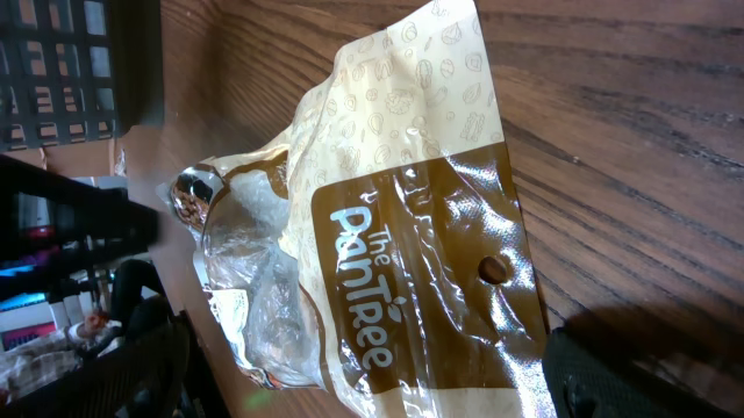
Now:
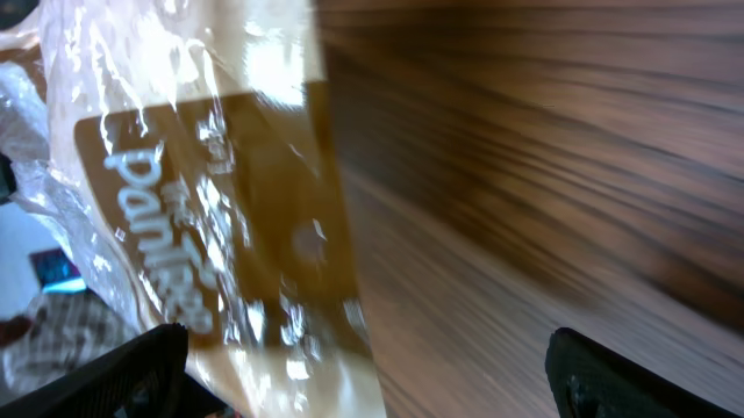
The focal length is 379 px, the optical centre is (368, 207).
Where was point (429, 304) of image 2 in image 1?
out of view
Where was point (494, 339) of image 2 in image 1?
out of view
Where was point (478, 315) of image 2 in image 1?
out of view
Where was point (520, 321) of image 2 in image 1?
out of view
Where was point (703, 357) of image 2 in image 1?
out of view
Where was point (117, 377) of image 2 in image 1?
on the gripper
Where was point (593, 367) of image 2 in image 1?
on the gripper
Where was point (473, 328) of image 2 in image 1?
out of view
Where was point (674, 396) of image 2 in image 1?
on the gripper
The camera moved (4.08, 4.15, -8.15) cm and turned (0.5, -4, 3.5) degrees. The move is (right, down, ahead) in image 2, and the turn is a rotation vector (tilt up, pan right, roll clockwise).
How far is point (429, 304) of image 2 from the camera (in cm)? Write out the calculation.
Match in image 1: out of view, so can't triangulate
Estimated depth ≈ 17.4 cm
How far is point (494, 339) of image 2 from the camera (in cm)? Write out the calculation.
Match in image 1: out of view, so can't triangulate
Estimated depth ≈ 14.7 cm
